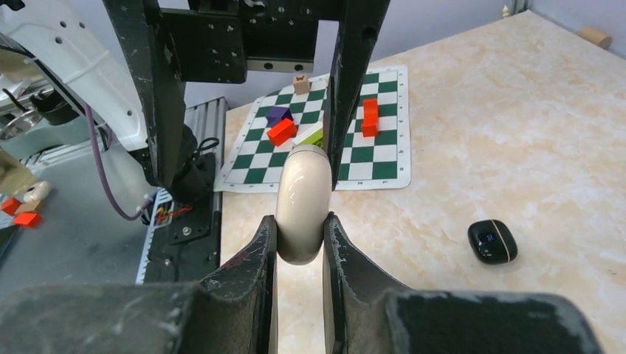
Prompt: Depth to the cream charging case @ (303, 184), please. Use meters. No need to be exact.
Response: 0.13

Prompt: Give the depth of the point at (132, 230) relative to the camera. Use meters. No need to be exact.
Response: 0.55

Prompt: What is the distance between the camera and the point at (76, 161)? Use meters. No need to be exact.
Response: 0.76

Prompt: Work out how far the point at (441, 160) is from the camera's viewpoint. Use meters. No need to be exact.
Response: 0.48

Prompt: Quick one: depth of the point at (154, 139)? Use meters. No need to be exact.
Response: 0.16

